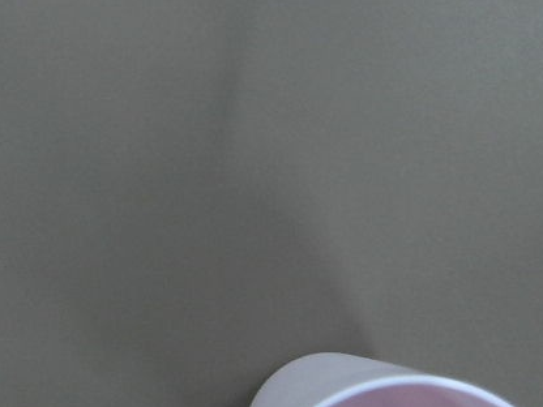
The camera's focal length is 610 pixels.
> Is distance camera to the surface at (42, 112) smaller than 16 cm? Yes or no?
No.
> Guess how far the surface at (33, 202) is from the lens.
20.2 cm.
> Distance of the surface at (196, 206) from the lens?
20.9 cm.
> Tell me if the surface at (155, 382) is beyond 10 cm from the camera. Yes or no?
Yes.
